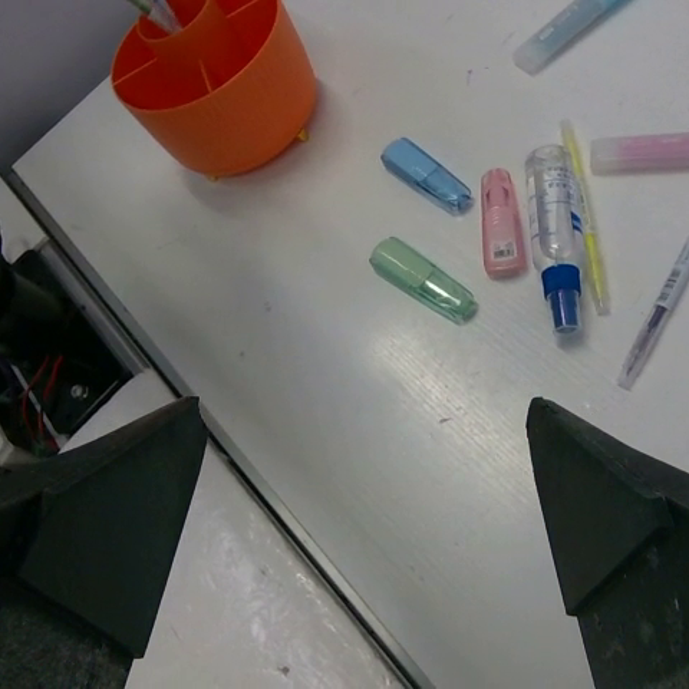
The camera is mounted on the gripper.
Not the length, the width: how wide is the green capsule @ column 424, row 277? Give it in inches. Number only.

1.1

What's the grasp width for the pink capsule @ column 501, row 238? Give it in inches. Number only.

1.1

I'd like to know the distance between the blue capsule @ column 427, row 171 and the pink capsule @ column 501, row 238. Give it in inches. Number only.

3.3

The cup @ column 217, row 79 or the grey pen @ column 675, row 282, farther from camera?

cup

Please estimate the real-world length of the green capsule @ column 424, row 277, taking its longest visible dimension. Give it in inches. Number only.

3.5

